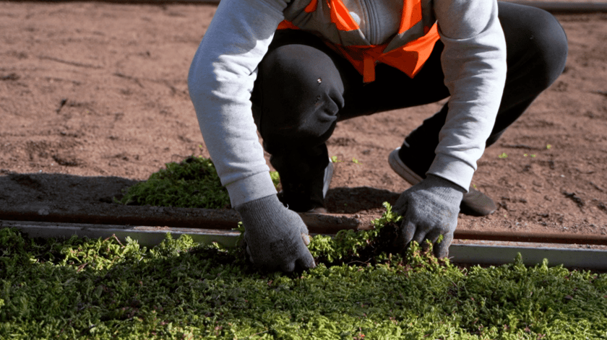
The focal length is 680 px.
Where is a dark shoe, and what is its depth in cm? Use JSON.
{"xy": [469, 199], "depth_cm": 144.6}
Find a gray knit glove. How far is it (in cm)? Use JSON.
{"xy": [429, 213], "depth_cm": 116.7}
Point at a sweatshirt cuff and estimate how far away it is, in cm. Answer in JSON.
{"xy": [251, 188], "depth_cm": 110.9}
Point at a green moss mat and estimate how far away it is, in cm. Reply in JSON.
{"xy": [183, 186], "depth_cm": 151.2}
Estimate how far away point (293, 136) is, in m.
1.259
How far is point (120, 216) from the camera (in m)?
1.290
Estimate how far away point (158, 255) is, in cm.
121.0
